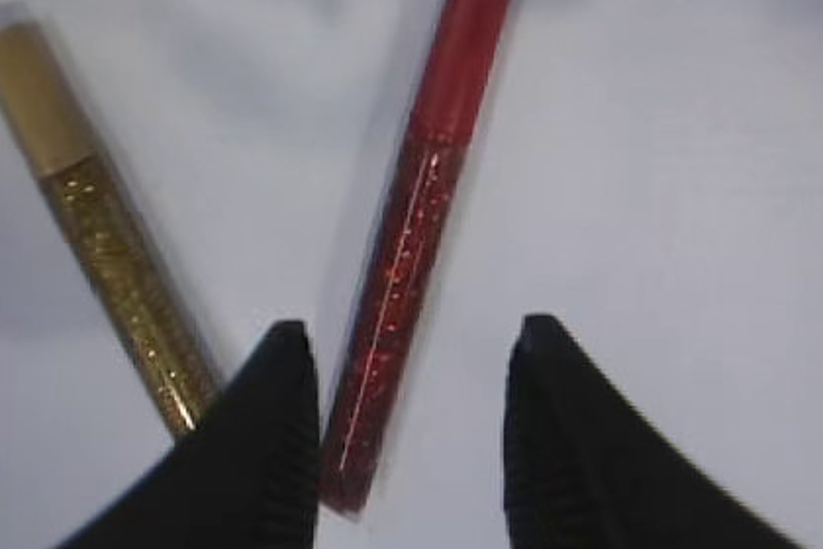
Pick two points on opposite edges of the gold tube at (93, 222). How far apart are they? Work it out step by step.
Real size ≈ 1.5 cm
Edge pixels: (65, 237), (129, 204)
Size in pixels = √((129 - 65)² + (237 - 204)²) = 72 px
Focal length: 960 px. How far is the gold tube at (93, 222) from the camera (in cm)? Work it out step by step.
Depth = focal length × real size / size in pixels = 960 × 1.5 / 72 = 20.0 cm
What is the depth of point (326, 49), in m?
0.209
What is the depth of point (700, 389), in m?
0.217
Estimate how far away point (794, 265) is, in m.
0.206
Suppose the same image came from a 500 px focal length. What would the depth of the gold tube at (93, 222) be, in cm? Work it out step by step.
Depth = focal length × real size / size in pixels = 500 × 1.5 / 72 = 10.4 cm
